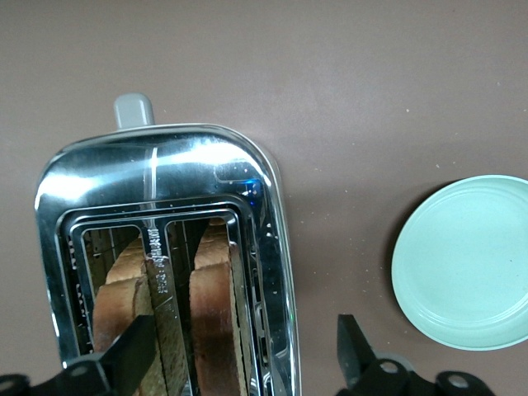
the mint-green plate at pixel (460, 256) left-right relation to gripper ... right
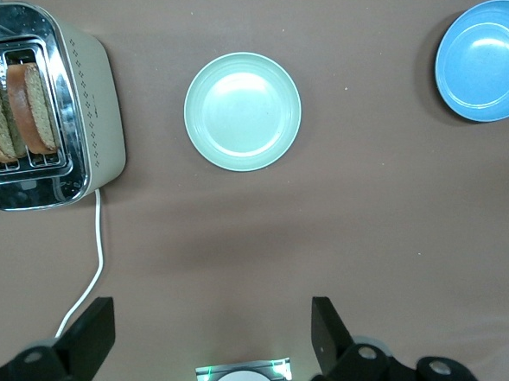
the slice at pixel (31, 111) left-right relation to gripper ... left
